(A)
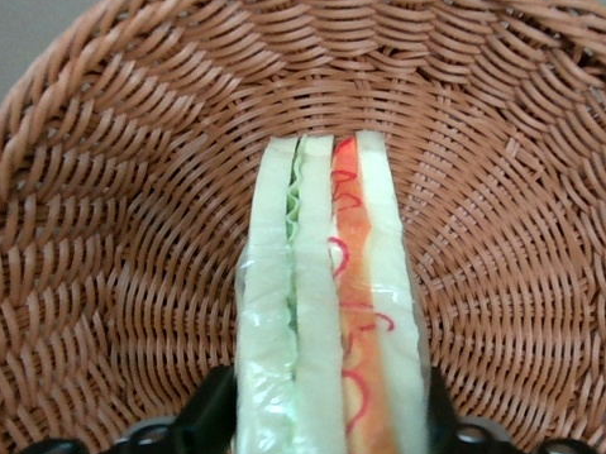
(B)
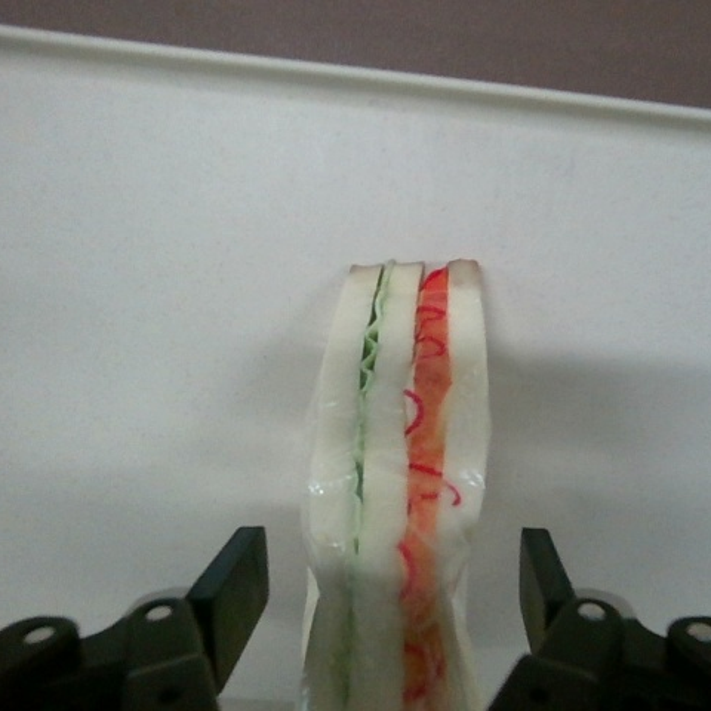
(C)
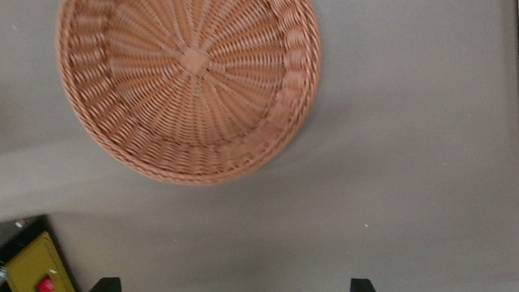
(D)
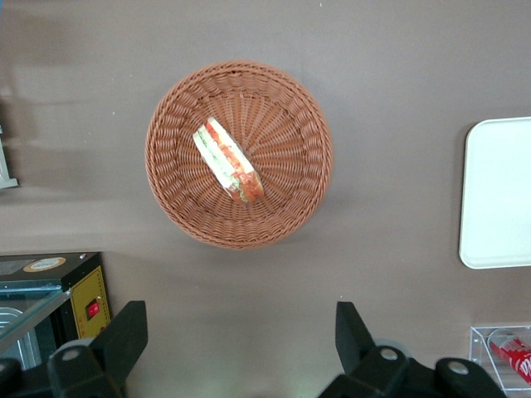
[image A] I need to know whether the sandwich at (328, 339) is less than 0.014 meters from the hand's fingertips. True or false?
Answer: False
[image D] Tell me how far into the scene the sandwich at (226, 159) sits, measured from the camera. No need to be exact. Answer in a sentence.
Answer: The distance between the camera and the sandwich at (226, 159) comes out to 0.46 meters.
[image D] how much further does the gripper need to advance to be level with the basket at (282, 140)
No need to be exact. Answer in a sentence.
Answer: Along the gripper's pointing direction, the basket at (282, 140) lies ahead of the fingertips by 0.39 meters.
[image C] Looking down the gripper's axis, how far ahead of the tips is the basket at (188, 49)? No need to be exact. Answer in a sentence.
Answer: Moving straight along its axis, the tool tip reaches the level of the basket at (188, 49) after 0.33 meters.
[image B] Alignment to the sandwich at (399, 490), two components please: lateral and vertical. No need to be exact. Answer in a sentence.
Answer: The planar move that aligns the end effector with the sandwich at (399, 490) is 0.00 meters to the right and 0.02 meters up.
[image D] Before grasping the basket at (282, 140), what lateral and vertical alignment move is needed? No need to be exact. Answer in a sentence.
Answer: Aligning the claw with the basket at (282, 140) in the gripper frame takes 0.04 meters to the right and 0.09 meters up.
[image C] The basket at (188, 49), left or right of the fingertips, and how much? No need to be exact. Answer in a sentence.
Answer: To be in line with the basket at (188, 49), the fingertips should slide 0.08 meters to the left.
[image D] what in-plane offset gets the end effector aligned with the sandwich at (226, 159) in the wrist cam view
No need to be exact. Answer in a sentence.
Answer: For a straight-on approach to the sandwich at (226, 159), shift the end effector 0.04 meters to the left and 0.06 meters up.
